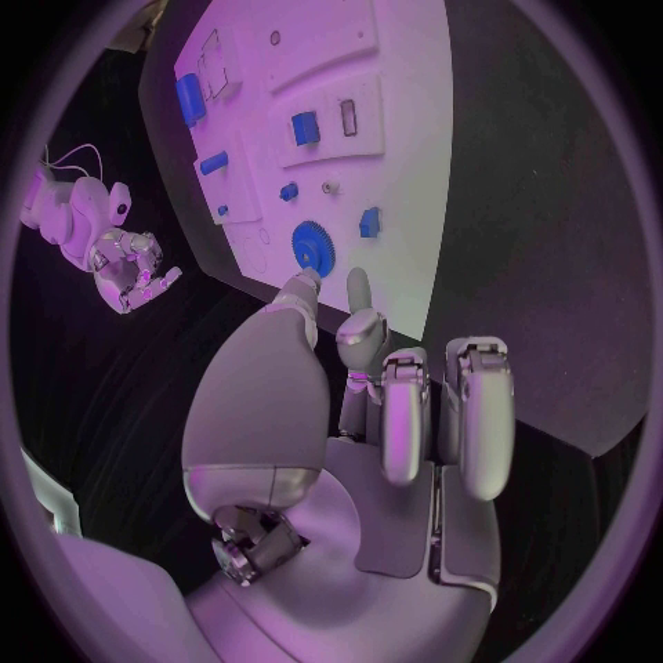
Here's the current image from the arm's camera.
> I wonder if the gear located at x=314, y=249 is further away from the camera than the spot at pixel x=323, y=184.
Yes.
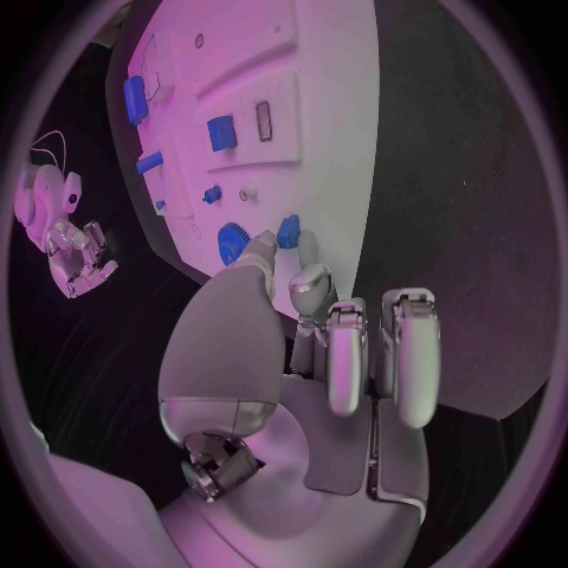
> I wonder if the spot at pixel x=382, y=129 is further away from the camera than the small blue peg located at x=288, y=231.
No.
